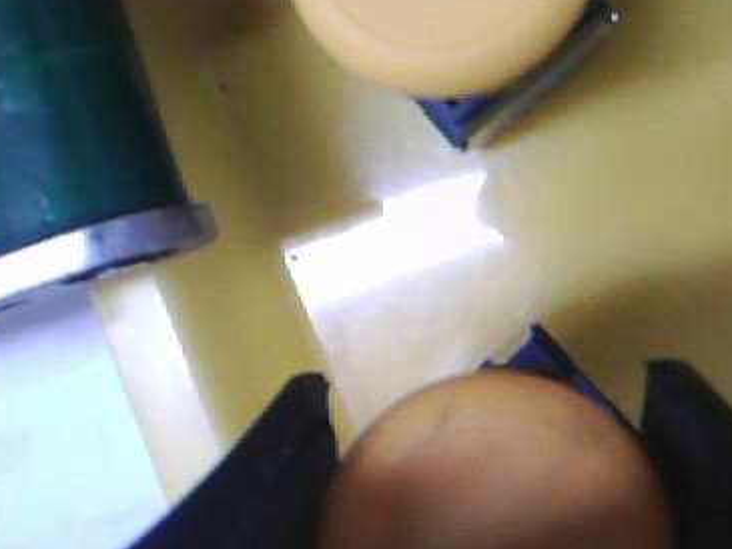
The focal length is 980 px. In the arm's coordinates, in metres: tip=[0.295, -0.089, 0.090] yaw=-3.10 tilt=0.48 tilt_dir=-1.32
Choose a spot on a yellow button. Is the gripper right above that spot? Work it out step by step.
Yellow button: pixel (500, 531)
Spot straight below the gripper: (506, 448)
Gap right in the image ≈ 0.001 m
Gap up in the image ≈ -0.004 m
Image right, in the arm's axes = (cos(yaw), sin(yaw)) = (cos(-3.10), sin(-3.10)) = (-0.999, -0.042)
Image up, in the arm's axes = (-sin(yaw), cos(yaw)) = (0.042, -0.999)
Move = gap right × image right + gap up × image up = 0.001 × (-0.999, -0.042) + (-0.004) × (0.042, -0.999) = (-0.001, 0.004) m
Goal = tip + move = (0.295, -0.089) + (-0.001, 0.004) = (0.294, -0.085) m
Distance to move = √((-0.001)² + 0.004²) = 0.004 m
Lined up (within 0.02 m)? 0.004 < 0.02, so yes
